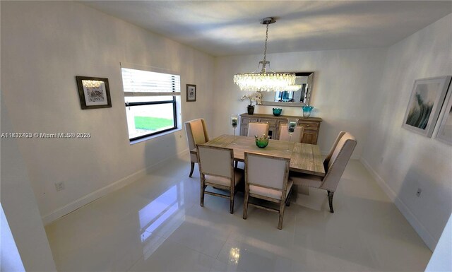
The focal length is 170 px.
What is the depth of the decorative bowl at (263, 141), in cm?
248.8
